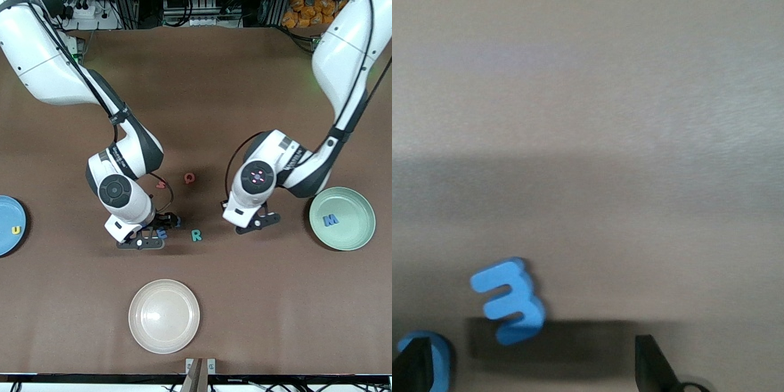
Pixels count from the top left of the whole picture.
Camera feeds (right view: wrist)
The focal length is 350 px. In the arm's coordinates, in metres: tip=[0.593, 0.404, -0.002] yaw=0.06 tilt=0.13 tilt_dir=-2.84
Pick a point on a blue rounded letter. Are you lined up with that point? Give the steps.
Blue rounded letter: pixel (439, 367)
Spot straight below the gripper: (534, 339)
Error right in the image ≈ -0.045 m
Error up in the image ≈ -0.013 m
Image right, in the arm's axes = (cos(yaw), sin(yaw)) = (cos(0.06), sin(0.06)) = (0.998, 0.060)
Image up, in the arm's axes = (-sin(yaw), cos(yaw)) = (-0.060, 0.998)
Move = error right · image right + error up · image up = -0.045 · (0.998, 0.060) + (-0.013) · (-0.060, 0.998) = (-0.044, -0.016) m
Target = tip + move = (0.593, 0.404) + (-0.044, -0.016) = (0.549, 0.388) m
Length of the move = √((-0.044)² + (-0.016)²) = 0.047 m
Lined up (within 0.02 m)? 0.047 ≥ 0.02, so no
